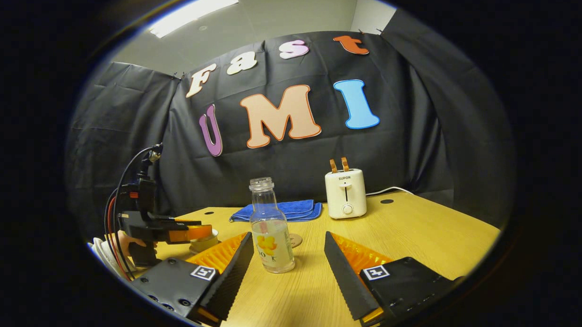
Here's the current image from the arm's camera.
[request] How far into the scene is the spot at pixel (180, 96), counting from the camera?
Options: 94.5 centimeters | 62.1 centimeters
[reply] 94.5 centimeters
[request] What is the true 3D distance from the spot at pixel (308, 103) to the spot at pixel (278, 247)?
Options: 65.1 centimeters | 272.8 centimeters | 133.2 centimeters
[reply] 65.1 centimeters
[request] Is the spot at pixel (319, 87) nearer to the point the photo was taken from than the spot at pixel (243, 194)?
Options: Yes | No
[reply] Yes
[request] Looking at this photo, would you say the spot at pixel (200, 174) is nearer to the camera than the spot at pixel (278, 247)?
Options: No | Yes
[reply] No
